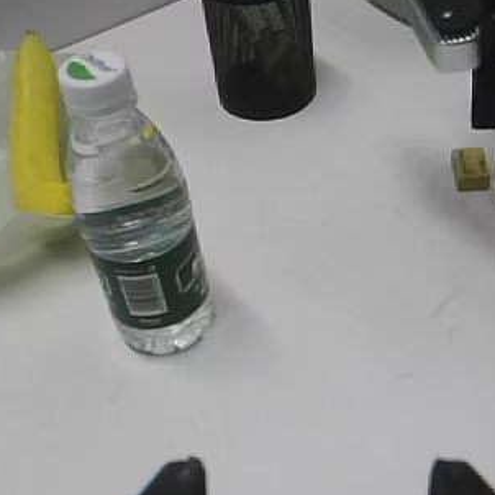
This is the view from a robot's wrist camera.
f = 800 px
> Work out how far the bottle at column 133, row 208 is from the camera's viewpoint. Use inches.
The depth is 15.3 inches.
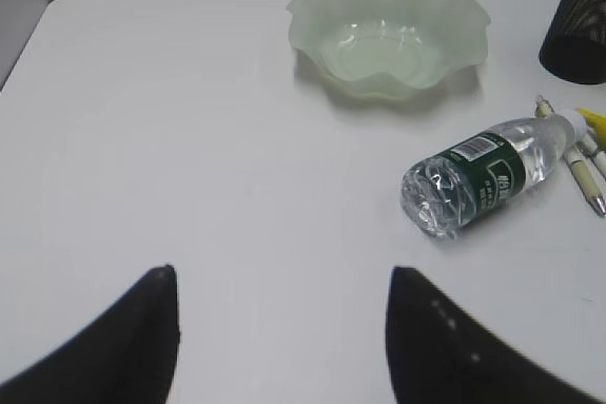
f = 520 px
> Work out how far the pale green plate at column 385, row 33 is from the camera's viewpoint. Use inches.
The depth is 24.4 inches.
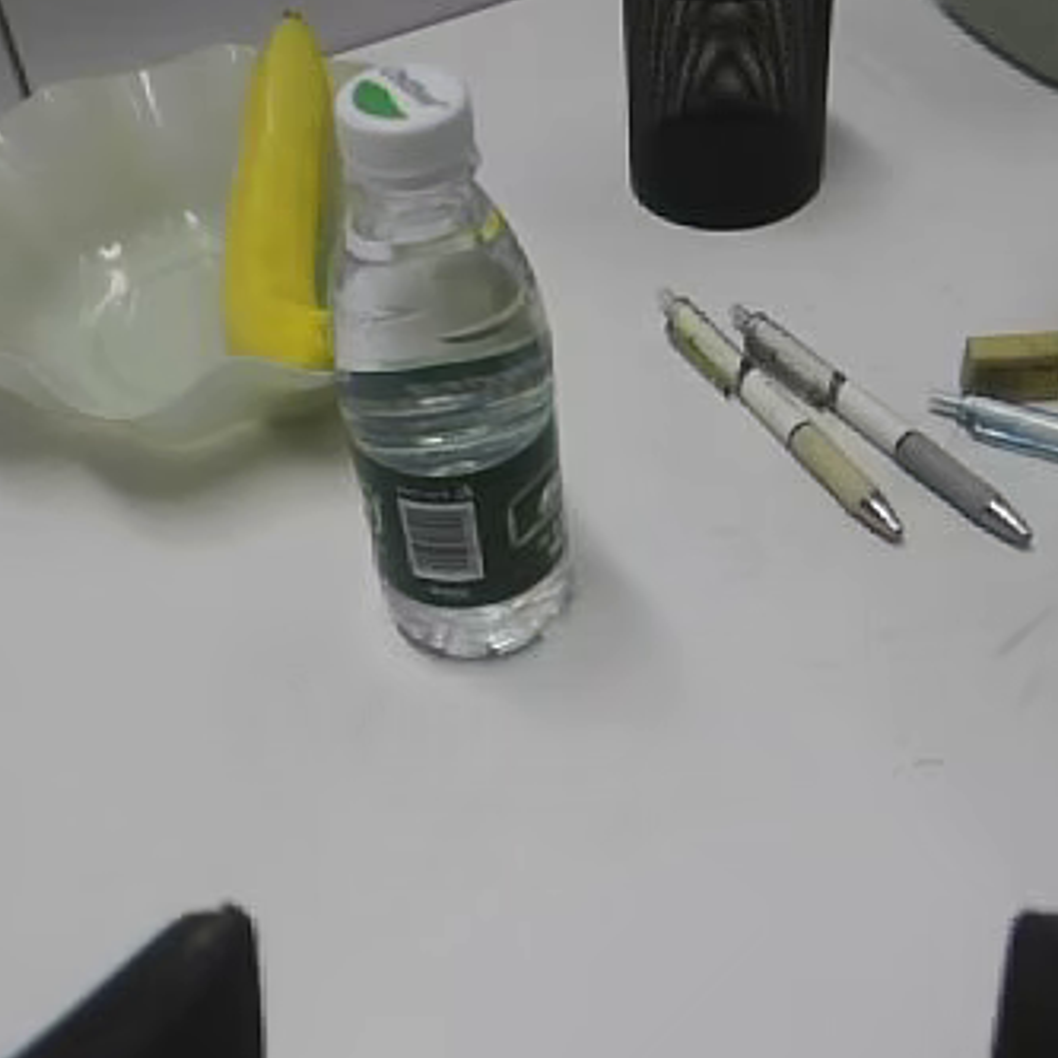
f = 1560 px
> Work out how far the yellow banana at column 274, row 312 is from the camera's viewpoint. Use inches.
The depth is 20.6 inches.
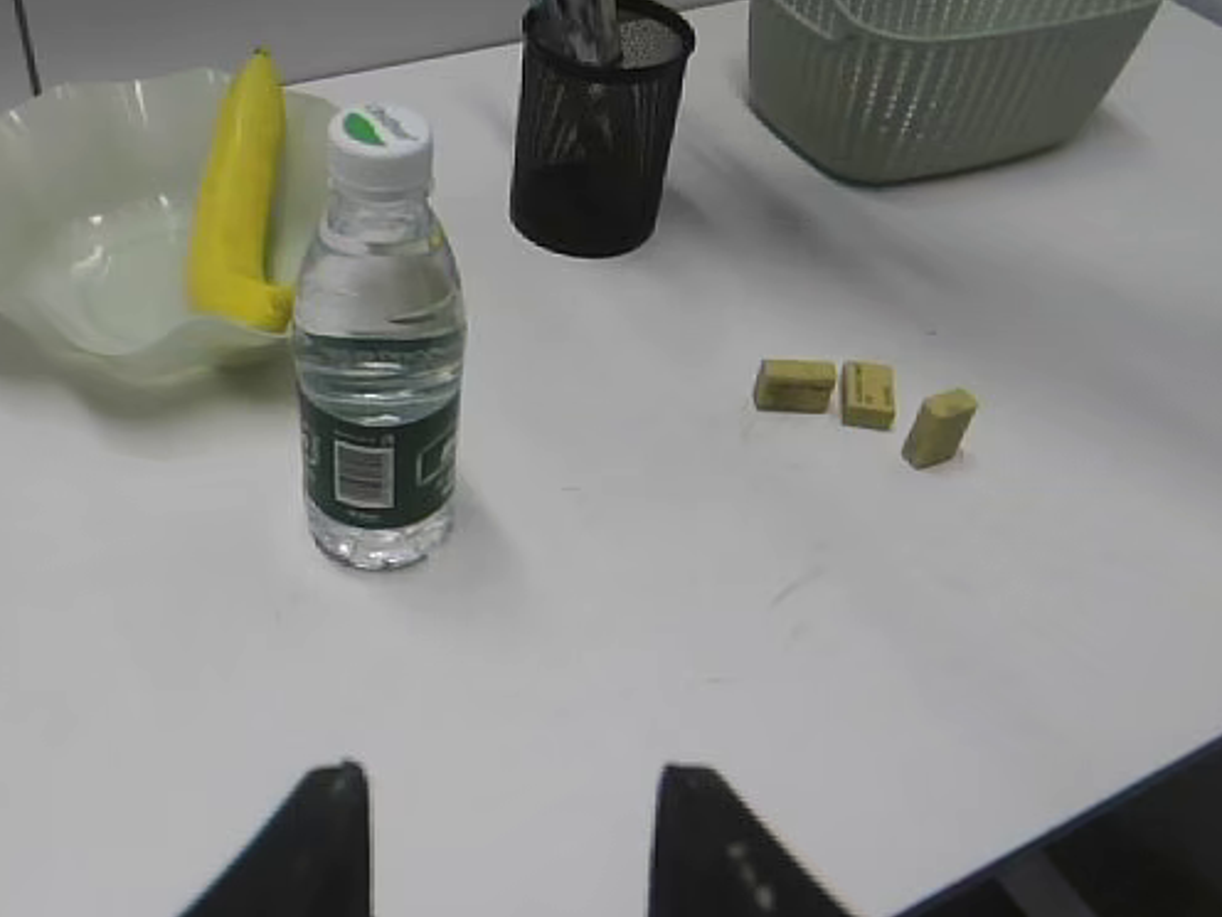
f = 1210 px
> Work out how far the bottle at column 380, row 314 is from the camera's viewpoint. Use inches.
The depth is 15.1 inches.
